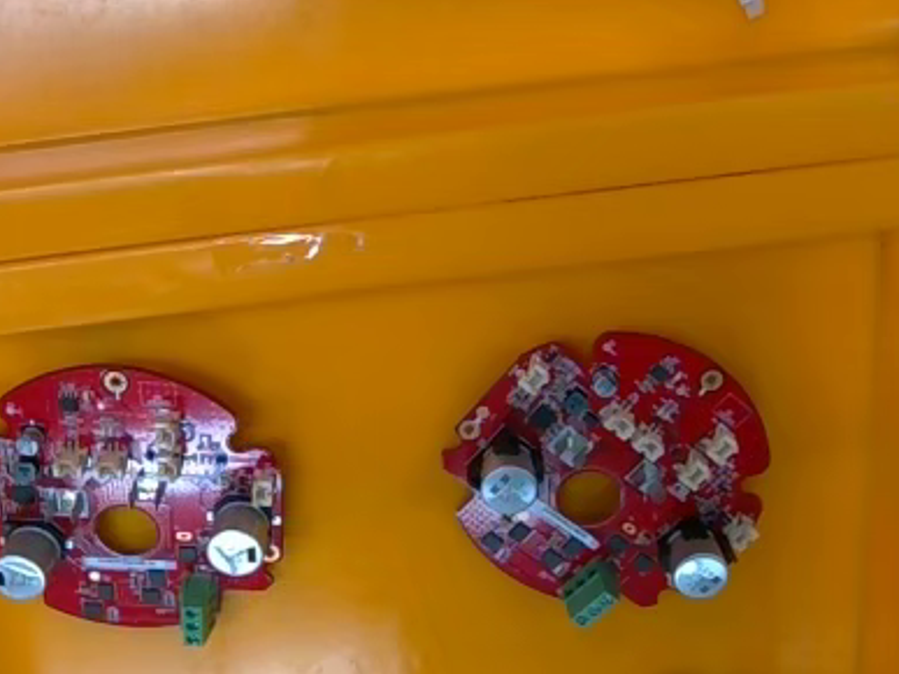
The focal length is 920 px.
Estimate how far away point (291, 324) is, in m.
0.26
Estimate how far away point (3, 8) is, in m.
0.23
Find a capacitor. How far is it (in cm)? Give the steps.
Location: (26, 563)
Opposite edges: (7, 599), (42, 528)
Apparent size = √((42 − 7)² + (599 − 528)²) = 79 px
Actual size ≈ 2.2 cm
Depth = focal length × actual size / apparent size = 920 × 2.2 / 79 = 25.6 cm
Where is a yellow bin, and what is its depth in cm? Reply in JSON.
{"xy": [103, 61], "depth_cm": 23.5}
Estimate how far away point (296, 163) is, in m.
0.18
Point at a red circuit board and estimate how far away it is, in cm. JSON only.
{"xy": [672, 433], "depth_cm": 26.1}
